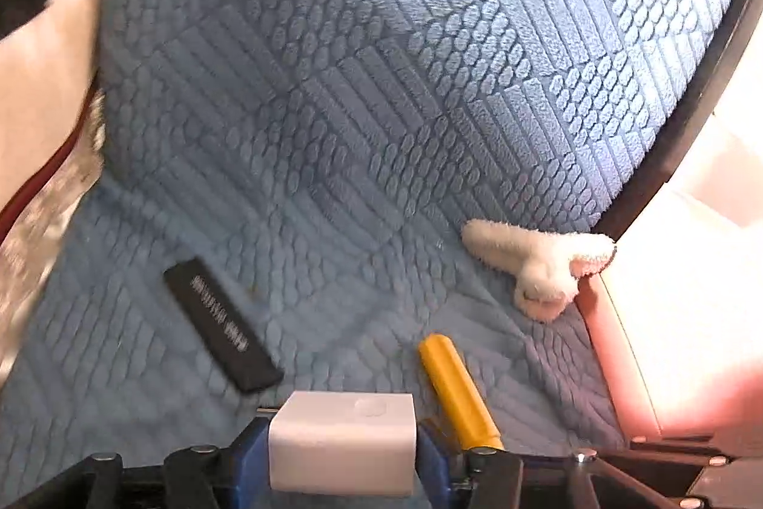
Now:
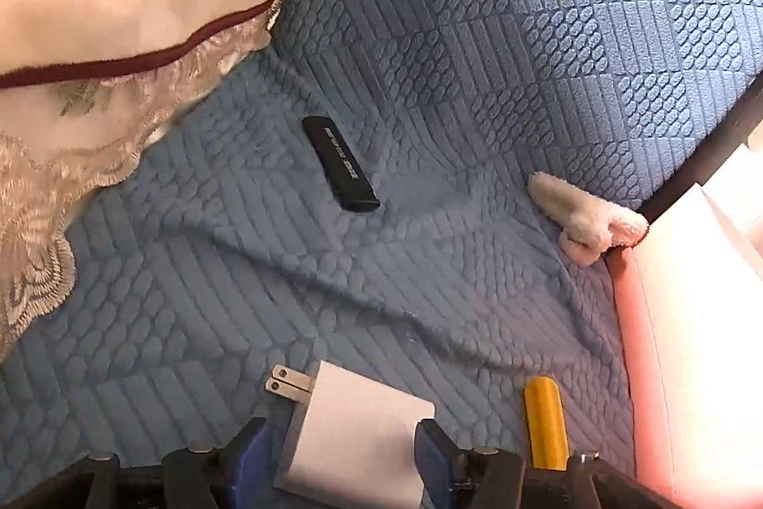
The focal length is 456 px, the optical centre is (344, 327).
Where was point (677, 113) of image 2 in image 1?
[627, 102]
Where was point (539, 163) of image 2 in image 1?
[470, 209]
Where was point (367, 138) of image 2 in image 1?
[250, 266]
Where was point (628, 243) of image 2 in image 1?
[594, 270]
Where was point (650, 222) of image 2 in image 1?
[615, 240]
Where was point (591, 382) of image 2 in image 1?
hidden
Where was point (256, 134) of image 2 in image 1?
[112, 324]
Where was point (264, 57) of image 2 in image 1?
[102, 191]
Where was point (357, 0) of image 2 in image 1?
[187, 81]
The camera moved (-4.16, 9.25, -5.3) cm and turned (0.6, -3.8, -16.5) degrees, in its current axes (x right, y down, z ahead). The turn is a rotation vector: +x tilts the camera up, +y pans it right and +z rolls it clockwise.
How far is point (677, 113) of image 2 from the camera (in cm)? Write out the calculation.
In image 1: (627, 102)
Lens distortion: too large to triangulate
Depth ≈ 26.6 cm
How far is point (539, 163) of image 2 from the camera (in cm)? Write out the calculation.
In image 1: (470, 209)
Lens distortion: too large to triangulate
Depth ≈ 35.0 cm
